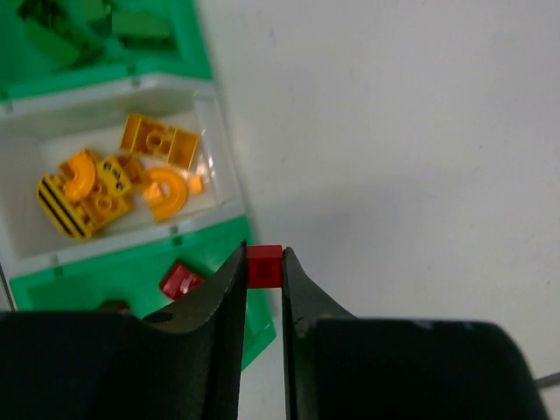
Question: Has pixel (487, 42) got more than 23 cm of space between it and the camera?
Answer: Yes

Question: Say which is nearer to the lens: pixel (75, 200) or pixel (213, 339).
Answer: Pixel (213, 339)

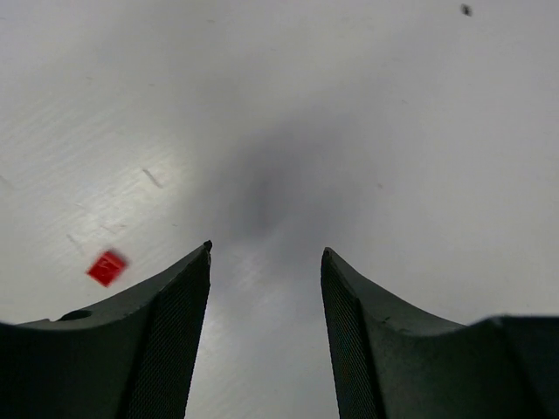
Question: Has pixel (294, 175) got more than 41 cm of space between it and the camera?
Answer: No

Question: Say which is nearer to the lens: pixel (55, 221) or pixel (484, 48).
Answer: Pixel (55, 221)

